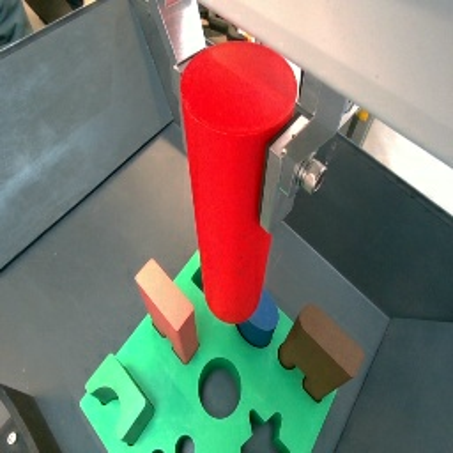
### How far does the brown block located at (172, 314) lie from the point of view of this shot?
approx. 267 mm

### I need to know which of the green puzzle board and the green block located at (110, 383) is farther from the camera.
the green puzzle board

